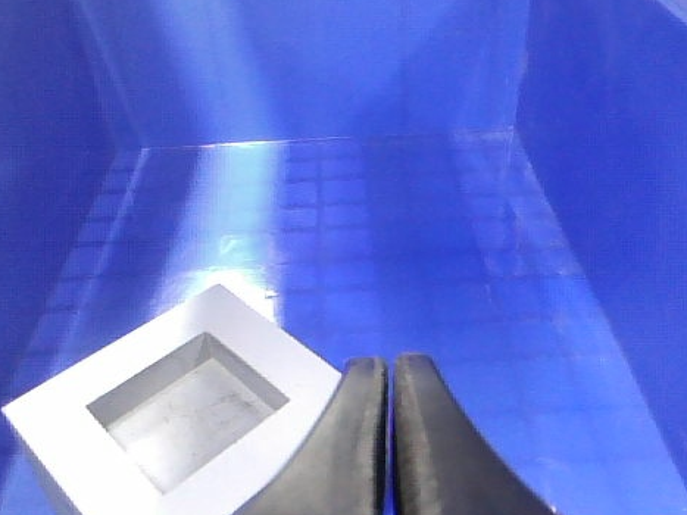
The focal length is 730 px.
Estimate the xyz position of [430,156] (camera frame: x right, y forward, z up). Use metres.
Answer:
(0.065, 0.536, 0.075)

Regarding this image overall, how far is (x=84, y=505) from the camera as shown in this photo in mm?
227

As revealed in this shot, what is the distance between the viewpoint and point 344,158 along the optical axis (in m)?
0.54

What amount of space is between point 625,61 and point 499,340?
0.15 meters

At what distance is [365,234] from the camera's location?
18.21 inches

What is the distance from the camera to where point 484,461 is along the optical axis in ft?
0.28

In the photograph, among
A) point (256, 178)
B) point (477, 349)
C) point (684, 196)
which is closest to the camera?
point (684, 196)

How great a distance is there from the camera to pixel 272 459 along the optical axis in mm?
235

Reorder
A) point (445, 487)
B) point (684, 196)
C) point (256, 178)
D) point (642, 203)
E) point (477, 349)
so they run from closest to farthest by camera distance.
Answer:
point (445, 487)
point (684, 196)
point (642, 203)
point (477, 349)
point (256, 178)

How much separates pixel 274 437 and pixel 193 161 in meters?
0.35

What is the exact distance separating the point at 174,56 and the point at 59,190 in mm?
132

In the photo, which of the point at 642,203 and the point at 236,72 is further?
the point at 236,72

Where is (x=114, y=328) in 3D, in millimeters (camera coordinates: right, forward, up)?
(-125, 409, -39)

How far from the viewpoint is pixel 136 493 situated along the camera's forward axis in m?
0.23

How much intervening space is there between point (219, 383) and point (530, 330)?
0.581ft

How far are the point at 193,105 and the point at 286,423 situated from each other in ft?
1.17

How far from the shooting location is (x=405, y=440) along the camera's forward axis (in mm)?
97

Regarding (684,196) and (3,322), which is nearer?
(684,196)

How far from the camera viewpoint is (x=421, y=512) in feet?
0.26

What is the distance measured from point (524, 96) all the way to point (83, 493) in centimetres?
41.0

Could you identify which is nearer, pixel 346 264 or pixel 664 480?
pixel 664 480

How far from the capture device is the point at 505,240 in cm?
44.7

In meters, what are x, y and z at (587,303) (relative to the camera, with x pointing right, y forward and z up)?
(0.134, 0.395, -0.026)
